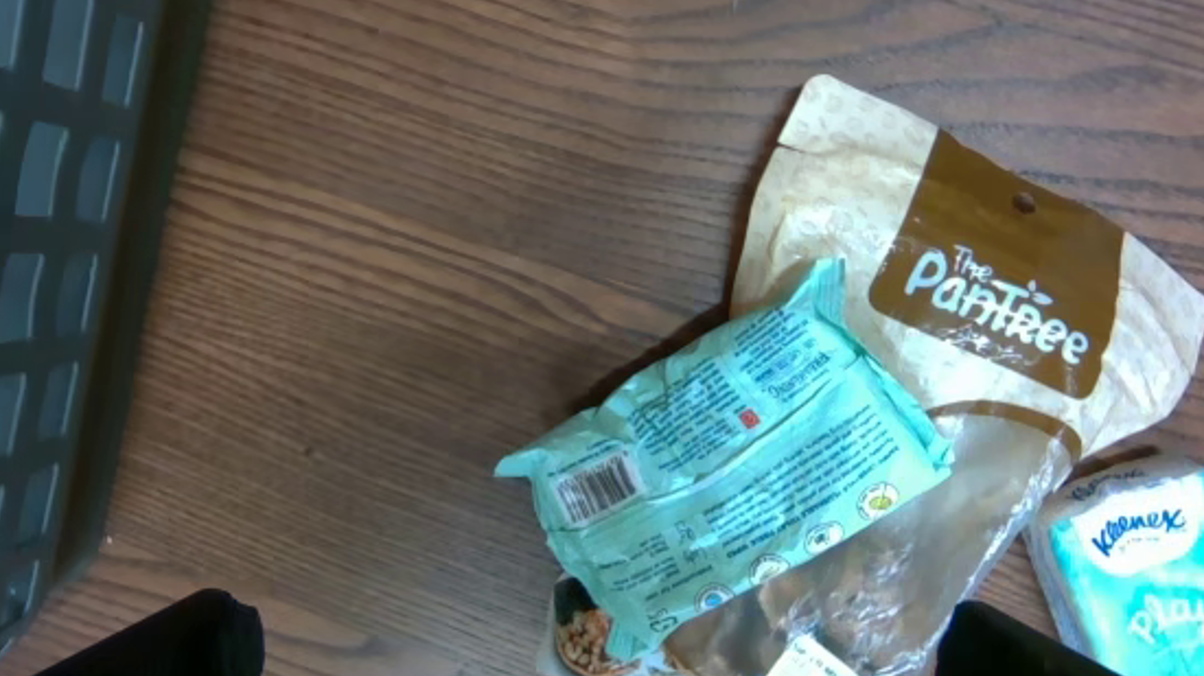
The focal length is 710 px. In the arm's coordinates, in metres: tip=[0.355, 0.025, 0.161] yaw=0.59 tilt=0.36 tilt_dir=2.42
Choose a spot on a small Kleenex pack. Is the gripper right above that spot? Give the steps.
Small Kleenex pack: at (1126, 537)
Going straight down, the gripper lands at: (628, 442)
Offset right in the image ≈ 0.157 m
Offset up in the image ≈ -0.027 m
Image right, in the arm's axes = (cos(yaw), sin(yaw)) = (cos(0.59), sin(0.59)) = (0.831, 0.556)
Image up, in the arm's axes = (-sin(yaw), cos(yaw)) = (-0.556, 0.831)
Move = offset right × image right + offset up × image up = 0.157 × (0.831, 0.556) + (-0.027) × (-0.556, 0.831) = (0.145, 0.065) m
Goal = tip + move = (0.355, 0.025) + (0.145, 0.065) = (0.500, 0.090) m
Distance to move = √(0.145² + 0.065²) = 0.159 m
Lined up (within 0.02 m)? 0.159 ≥ 0.02, so no
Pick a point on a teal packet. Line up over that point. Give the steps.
Teal packet: at (760, 443)
Going straight down, the gripper lands at: (628, 442)
Offset right in the image ≈ 0.040 m
Offset up in the image ≈ 0.003 m
Image right, in the arm's axes = (cos(yaw), sin(yaw)) = (cos(0.59), sin(0.59)) = (0.831, 0.556)
Image up, in the arm's axes = (-sin(yaw), cos(yaw)) = (-0.556, 0.831)
Move = offset right × image right + offset up × image up = 0.040 × (0.831, 0.556) + 0.003 × (-0.556, 0.831) = (0.032, 0.025) m
Goal = tip + move = (0.355, 0.025) + (0.032, 0.025) = (0.387, 0.050) m
Distance to move = √(0.032² + 0.025²) = 0.041 m
Lined up to begin with (within 0.02 m)? 0.041 ≥ 0.02, so no
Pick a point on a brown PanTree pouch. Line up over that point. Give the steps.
Brown PanTree pouch: at (1034, 324)
Going straight down, the gripper lands at: (628, 442)
Offset right in the image ≈ 0.118 m
Offset up in the image ≈ 0.039 m
Image right, in the arm's axes = (cos(yaw), sin(yaw)) = (cos(0.59), sin(0.59)) = (0.831, 0.556)
Image up, in the arm's axes = (-sin(yaw), cos(yaw)) = (-0.556, 0.831)
Move = offset right × image right + offset up × image up = 0.118 × (0.831, 0.556) + 0.039 × (-0.556, 0.831) = (0.076, 0.098) m
Goal = tip + move = (0.355, 0.025) + (0.076, 0.098) = (0.431, 0.123) m
Distance to move = √(0.076² + 0.098²) = 0.124 m
Lined up to begin with (within 0.02 m)? 0.124 ≥ 0.02, so no
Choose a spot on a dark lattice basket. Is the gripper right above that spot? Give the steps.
Dark lattice basket: at (31, 66)
Going straight down, the gripper lands at: (628, 442)
Offset right in the image ≈ -0.151 m
Offset up in the image ≈ 0.103 m
Image right, in the arm's axes = (cos(yaw), sin(yaw)) = (cos(0.59), sin(0.59)) = (0.831, 0.556)
Image up, in the arm's axes = (-sin(yaw), cos(yaw)) = (-0.556, 0.831)
Move = offset right × image right + offset up × image up = -0.151 × (0.831, 0.556) + 0.103 × (-0.556, 0.831) = (-0.183, 0.002) m
Goal = tip + move = (0.355, 0.025) + (-0.183, 0.002) = (0.172, 0.027) m
Distance to move = √((-0.183)² + 0.002²) = 0.183 m
Lined up (within 0.02 m)? 0.183 ≥ 0.02, so no
